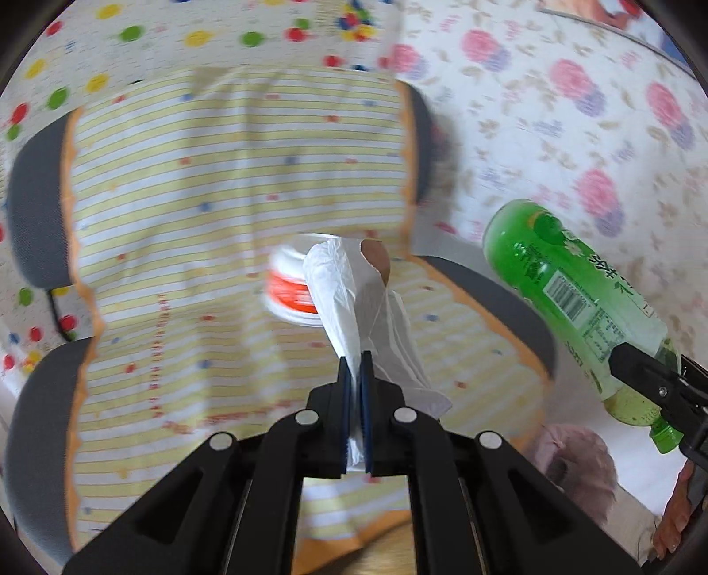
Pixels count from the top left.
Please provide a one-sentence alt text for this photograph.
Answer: A robotic gripper holds a crumpled white tissue above a striped cloth draped over a dark chair, while a second gripper at the right holds a green bottle.
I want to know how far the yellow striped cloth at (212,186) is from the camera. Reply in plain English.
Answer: About 302 millimetres.
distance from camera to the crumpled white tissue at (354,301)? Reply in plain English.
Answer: 121 millimetres, roughly.
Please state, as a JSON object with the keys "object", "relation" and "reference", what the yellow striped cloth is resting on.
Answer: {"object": "yellow striped cloth", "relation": "on", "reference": "dark grey chair"}
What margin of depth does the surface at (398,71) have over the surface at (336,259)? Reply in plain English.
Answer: It's 476 millimetres farther away.
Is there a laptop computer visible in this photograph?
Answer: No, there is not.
